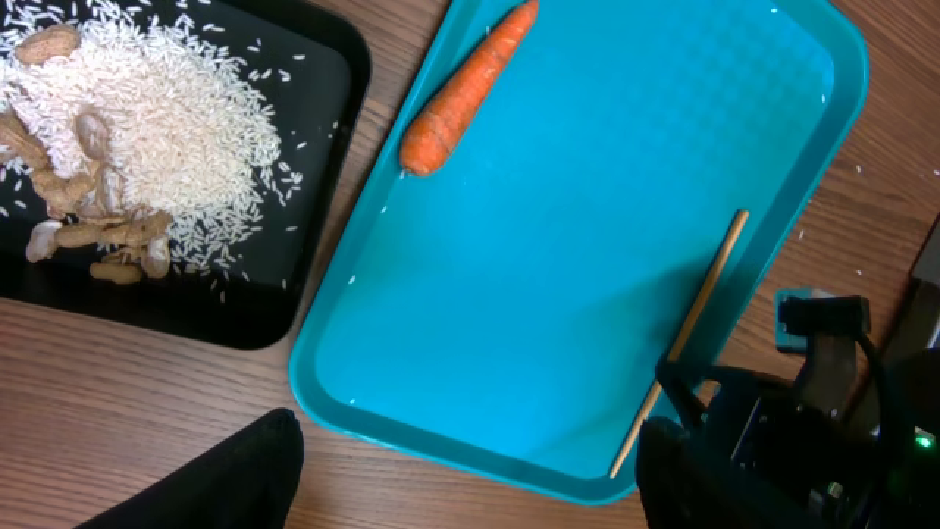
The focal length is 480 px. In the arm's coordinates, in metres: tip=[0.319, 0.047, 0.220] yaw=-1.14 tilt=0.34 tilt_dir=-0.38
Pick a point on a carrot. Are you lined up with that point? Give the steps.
Carrot: at (438, 127)
Where the gripper would land: (382, 242)
Error right in the image ≈ 0.032 m
Error up in the image ≈ 0.071 m
Image right, in the arm's axes = (cos(yaw), sin(yaw)) = (cos(-1.14), sin(-1.14)) = (0.418, -0.909)
Image up, in the arm's axes = (-sin(yaw), cos(yaw)) = (0.909, 0.418)
Move = error right × image right + error up × image up = 0.032 × (0.418, -0.909) + 0.071 × (0.909, 0.418) = (0.078, 0.001) m
New position = tip + move = (0.319, 0.047) + (0.078, 0.001) = (0.397, 0.048) m
Distance to move = √(0.078² + 0.001²) = 0.078 m
Lined up (within 0.02 m)? 0.078 ≥ 0.02, so no
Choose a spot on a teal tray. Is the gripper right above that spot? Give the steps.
Teal tray: at (670, 109)
Where the gripper would land: (382, 242)
Error right in the image ≈ 0.202 m
Error up in the image ≈ 0.089 m
Image right, in the arm's axes = (cos(yaw), sin(yaw)) = (cos(-1.14), sin(-1.14)) = (0.418, -0.909)
Image up, in the arm's axes = (-sin(yaw), cos(yaw)) = (0.909, 0.418)
Move = error right × image right + error up × image up = 0.202 × (0.418, -0.909) + 0.089 × (0.909, 0.418) = (0.165, -0.146) m
New position = tip + move = (0.319, 0.047) + (0.165, -0.146) = (0.484, -0.099) m
Distance to move = √(0.165² + (-0.146)²) = 0.220 m
Lined up (within 0.02 m)? 0.220 ≥ 0.02, so no
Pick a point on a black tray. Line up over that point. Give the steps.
Black tray: at (171, 306)
Where the gripper would land: (382, 242)
Error right in the image ≈ -0.126 m
Error up in the image ≈ -0.034 m
Image right, in the arm's axes = (cos(yaw), sin(yaw)) = (cos(-1.14), sin(-1.14)) = (0.418, -0.909)
Image up, in the arm's axes = (-sin(yaw), cos(yaw)) = (0.909, 0.418)
Move = error right × image right + error up × image up = -0.126 × (0.418, -0.909) + (-0.034) × (0.909, 0.418) = (-0.084, 0.100) m
New position = tip + move = (0.319, 0.047) + (-0.084, 0.100) = (0.235, 0.147) m
Distance to move = √((-0.084)² + 0.100²) = 0.131 m
Lined up to begin with (within 0.02 m)? 0.131 ≥ 0.02, so no
